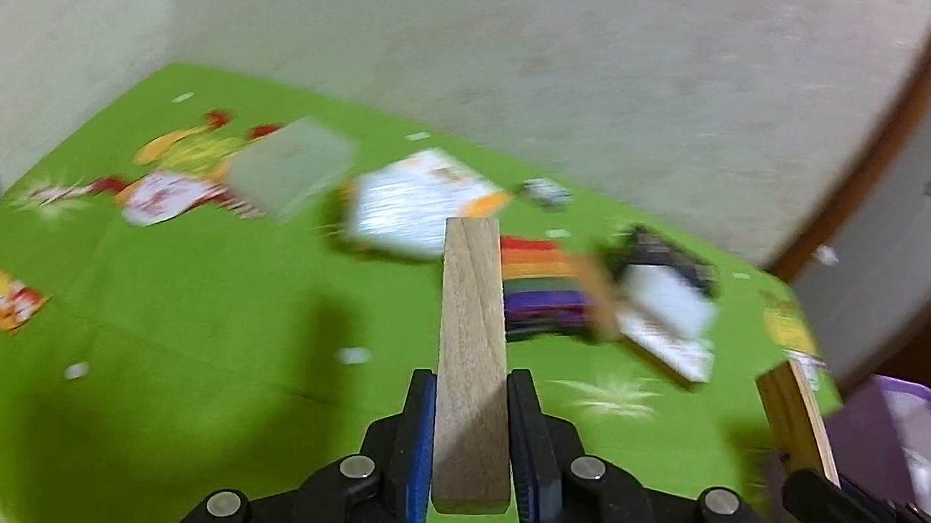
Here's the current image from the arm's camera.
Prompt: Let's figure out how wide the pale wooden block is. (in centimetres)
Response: 1.9

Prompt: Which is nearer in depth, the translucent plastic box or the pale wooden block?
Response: pale wooden block

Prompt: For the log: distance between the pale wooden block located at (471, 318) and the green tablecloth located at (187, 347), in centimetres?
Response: 14.9

